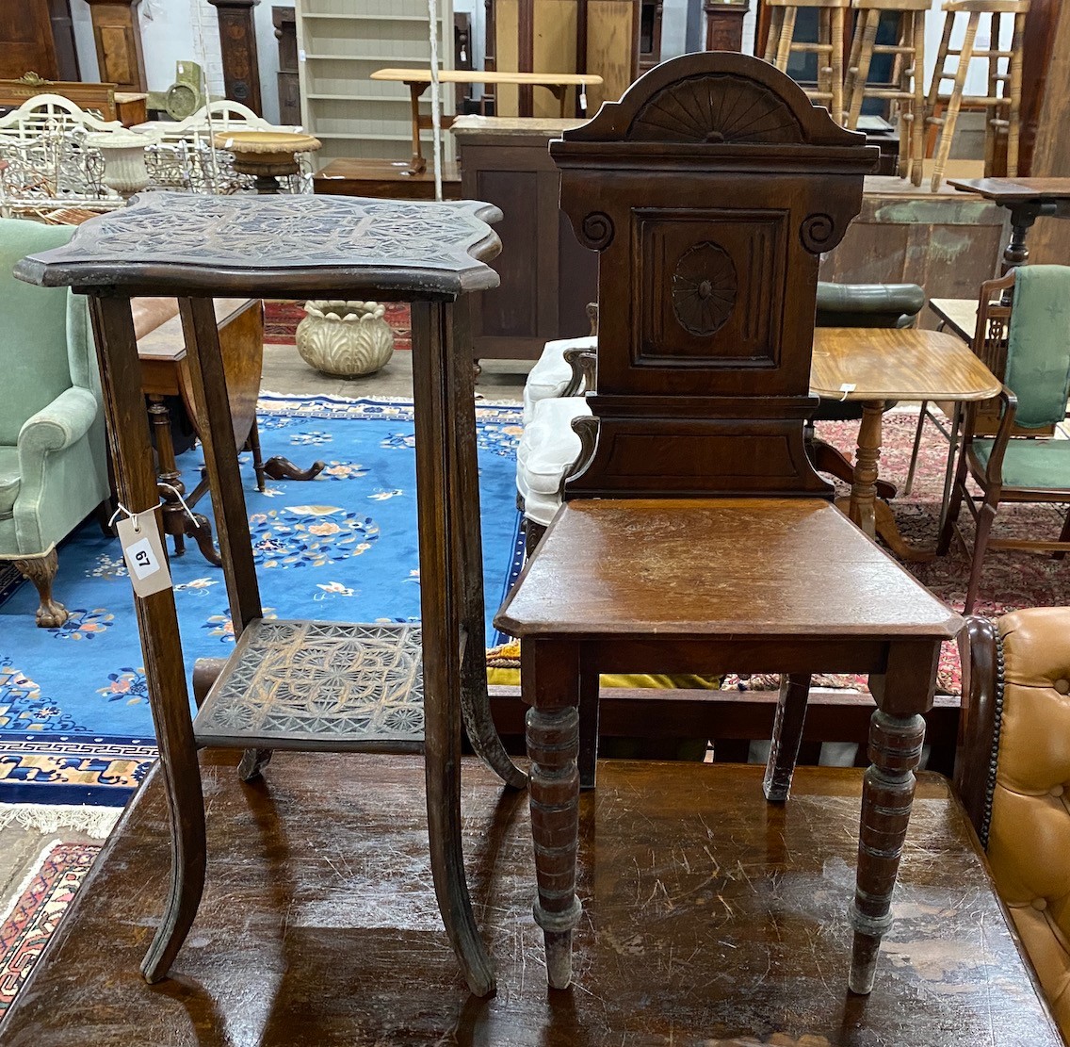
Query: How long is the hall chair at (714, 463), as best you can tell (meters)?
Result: 0.961m
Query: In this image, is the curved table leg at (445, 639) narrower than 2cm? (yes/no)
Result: no
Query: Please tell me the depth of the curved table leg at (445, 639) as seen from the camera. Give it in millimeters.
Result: 1424mm
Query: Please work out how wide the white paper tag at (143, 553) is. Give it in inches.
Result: 1.5in
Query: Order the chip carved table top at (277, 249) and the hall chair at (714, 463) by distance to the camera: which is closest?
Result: the chip carved table top
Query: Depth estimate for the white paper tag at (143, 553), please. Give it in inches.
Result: 55.8in
